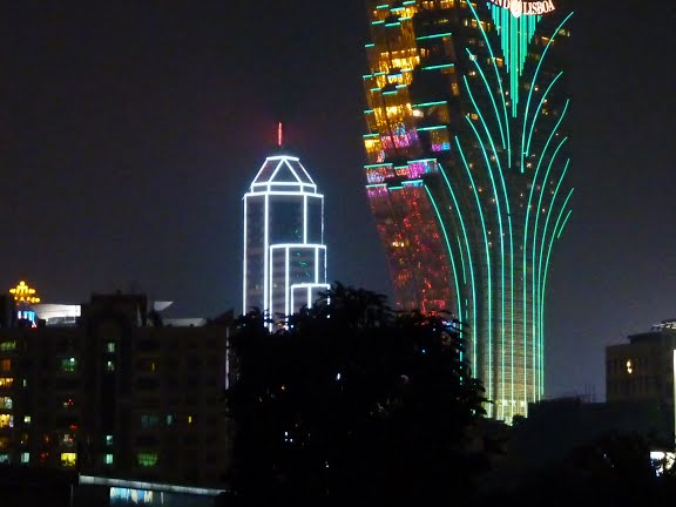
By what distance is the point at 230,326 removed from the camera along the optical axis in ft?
204

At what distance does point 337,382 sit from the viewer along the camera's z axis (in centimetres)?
5717

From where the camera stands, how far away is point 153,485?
72.7 m

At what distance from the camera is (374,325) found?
5882cm

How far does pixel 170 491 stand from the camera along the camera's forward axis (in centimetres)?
7822

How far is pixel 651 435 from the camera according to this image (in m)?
67.7

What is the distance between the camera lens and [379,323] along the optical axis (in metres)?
59.9

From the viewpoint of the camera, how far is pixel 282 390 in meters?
58.2
